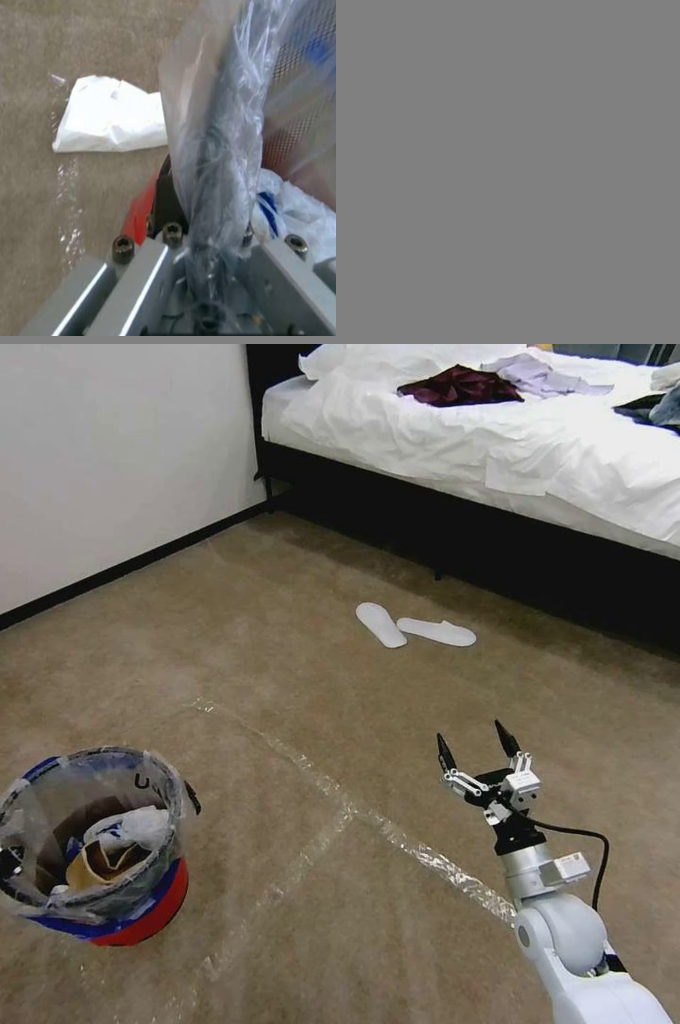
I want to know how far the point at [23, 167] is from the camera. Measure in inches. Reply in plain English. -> Along the camera's viewing axis, the point at [23, 167] is 17.5 in out.
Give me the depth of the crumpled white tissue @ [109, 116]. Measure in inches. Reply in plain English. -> Relative to the camera, the crumpled white tissue @ [109, 116] sits at a depth of 18.2 in.
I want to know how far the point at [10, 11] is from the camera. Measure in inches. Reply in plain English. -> The estimated depth of the point at [10, 11] from the camera is 19.7 in.
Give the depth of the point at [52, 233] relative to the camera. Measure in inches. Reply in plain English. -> The point at [52, 233] has a depth from the camera of 17.1 in.
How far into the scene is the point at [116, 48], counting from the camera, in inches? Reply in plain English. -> In camera coordinates, the point at [116, 48] has a depth of 21.8 in.
